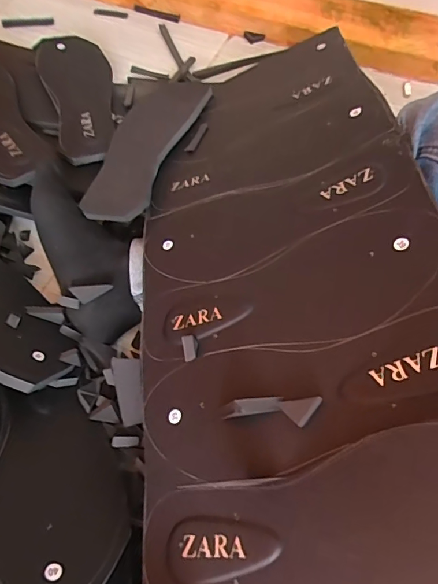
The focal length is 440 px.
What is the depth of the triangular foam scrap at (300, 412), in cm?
29.6
